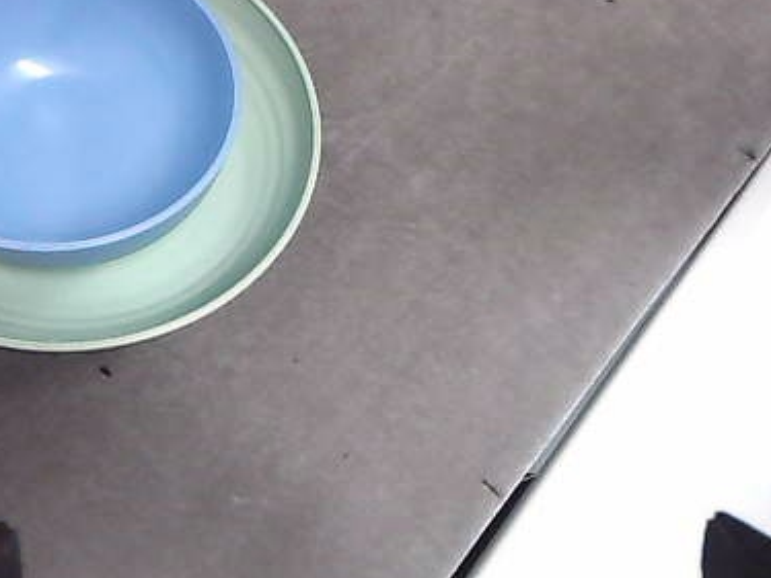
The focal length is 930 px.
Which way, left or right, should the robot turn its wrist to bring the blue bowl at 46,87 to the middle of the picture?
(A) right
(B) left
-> B
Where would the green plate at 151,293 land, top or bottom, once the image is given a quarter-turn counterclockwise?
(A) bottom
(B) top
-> A
